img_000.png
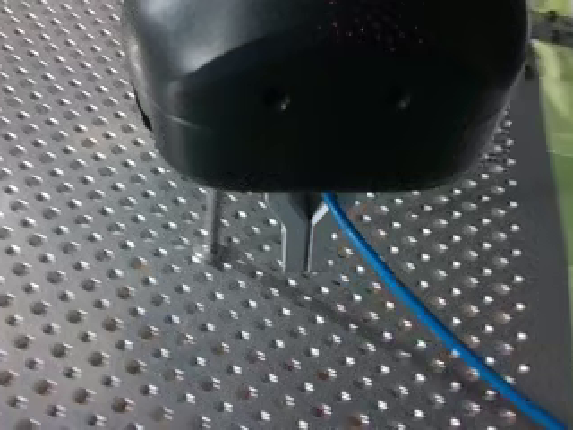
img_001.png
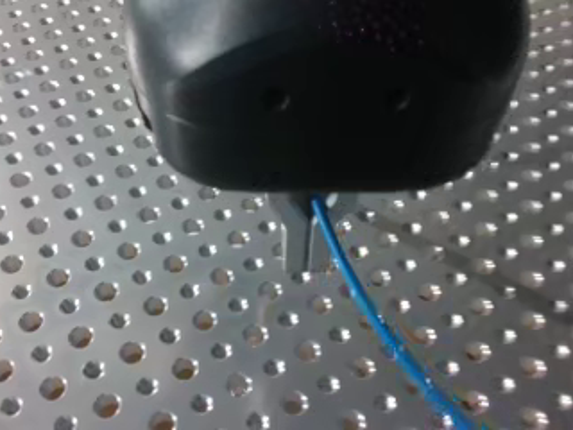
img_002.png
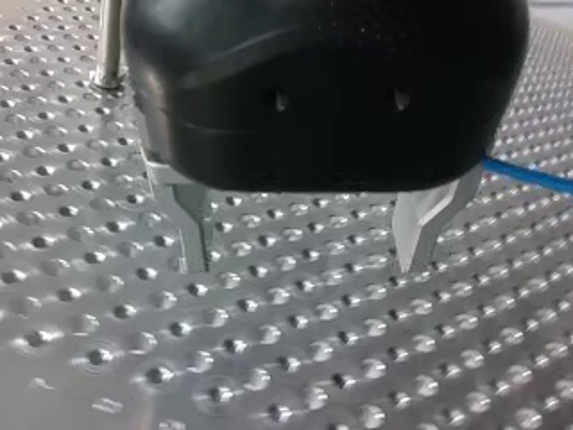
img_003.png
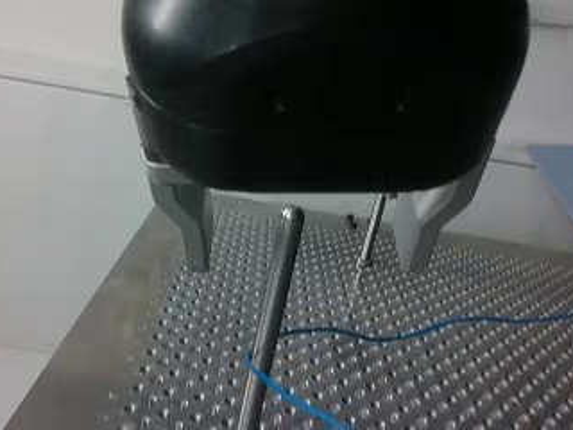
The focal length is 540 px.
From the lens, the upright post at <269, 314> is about 0.263 m away.
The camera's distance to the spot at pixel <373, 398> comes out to 0.382 m.
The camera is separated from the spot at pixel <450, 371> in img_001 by 0.200 m.
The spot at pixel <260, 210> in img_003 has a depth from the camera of 0.708 m.
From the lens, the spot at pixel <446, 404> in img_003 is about 0.394 m away.
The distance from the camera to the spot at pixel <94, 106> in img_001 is 0.271 m.
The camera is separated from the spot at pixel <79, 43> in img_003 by 1.115 m.
